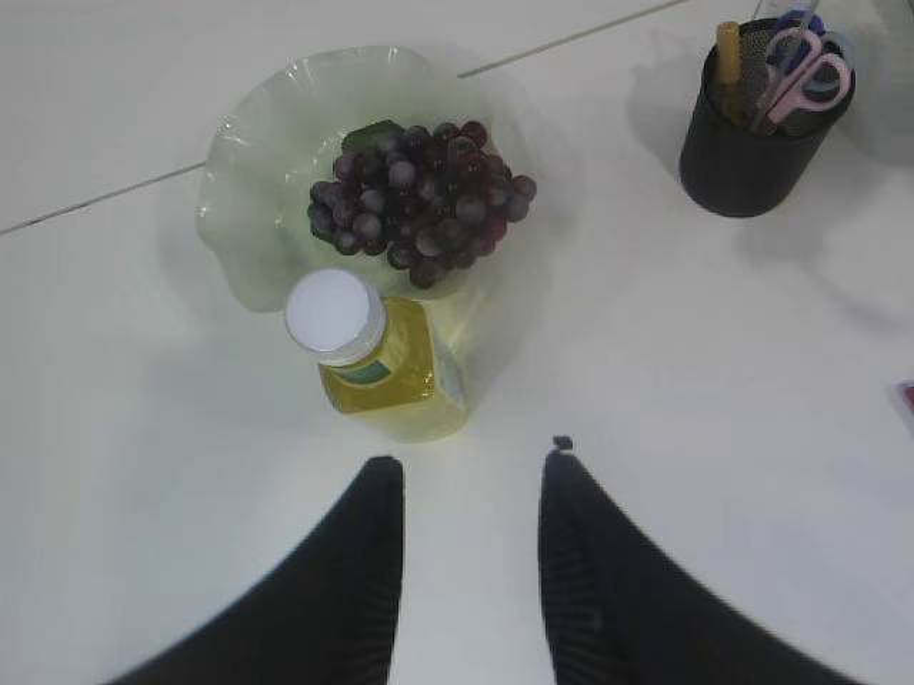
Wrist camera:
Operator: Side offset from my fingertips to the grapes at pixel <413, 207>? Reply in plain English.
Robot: From here, 3.5 cm to the left.
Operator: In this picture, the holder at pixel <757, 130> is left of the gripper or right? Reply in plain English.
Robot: Easy: right.
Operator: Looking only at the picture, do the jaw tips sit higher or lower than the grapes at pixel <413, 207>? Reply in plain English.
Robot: The jaw tips are lower in the picture.
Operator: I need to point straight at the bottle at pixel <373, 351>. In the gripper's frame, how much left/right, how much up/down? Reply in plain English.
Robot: It's 4.2 cm to the left and 5.1 cm down.
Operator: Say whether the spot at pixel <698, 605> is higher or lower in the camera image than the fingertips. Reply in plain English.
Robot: In the camera image, the spot at pixel <698, 605> appears lower than the fingertips.
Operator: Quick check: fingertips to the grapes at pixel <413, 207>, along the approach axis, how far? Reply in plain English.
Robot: Approx. 36.1 cm.
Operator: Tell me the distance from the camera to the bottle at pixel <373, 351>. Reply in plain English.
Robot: It's about 31.6 cm away.
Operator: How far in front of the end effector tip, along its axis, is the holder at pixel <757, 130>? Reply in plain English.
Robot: Close to 35.2 cm.
